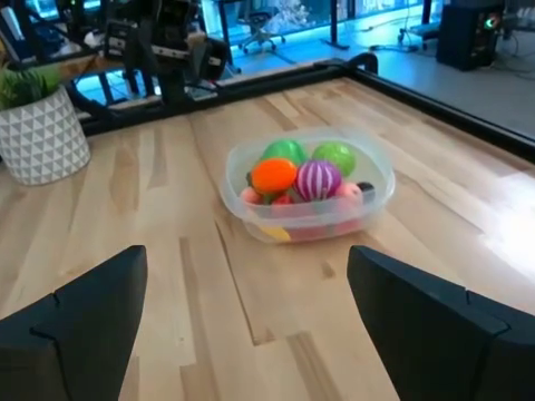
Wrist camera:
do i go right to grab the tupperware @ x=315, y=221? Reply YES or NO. YES
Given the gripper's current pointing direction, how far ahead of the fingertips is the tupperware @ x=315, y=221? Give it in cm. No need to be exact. The tupperware @ x=315, y=221 is 19 centimeters ahead.
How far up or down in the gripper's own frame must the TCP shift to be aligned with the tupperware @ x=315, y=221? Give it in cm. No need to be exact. Move 7 centimeters down.
